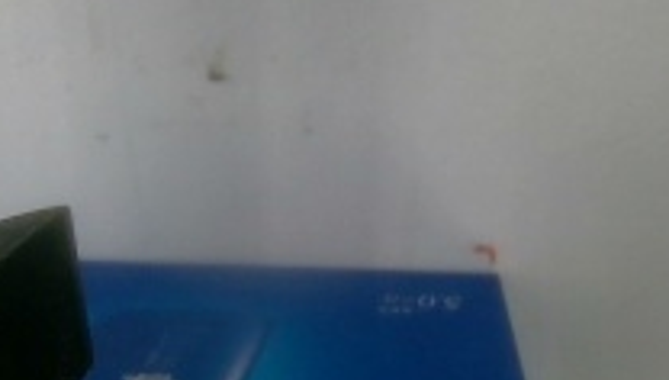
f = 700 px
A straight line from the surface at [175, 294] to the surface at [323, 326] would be 0.067 meters long.
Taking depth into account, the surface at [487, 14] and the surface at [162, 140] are 0.142 meters apart.
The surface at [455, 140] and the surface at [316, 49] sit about 0.067 meters from each other.
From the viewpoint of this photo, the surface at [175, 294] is 0.288 meters away.
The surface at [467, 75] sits 0.276 meters from the camera.
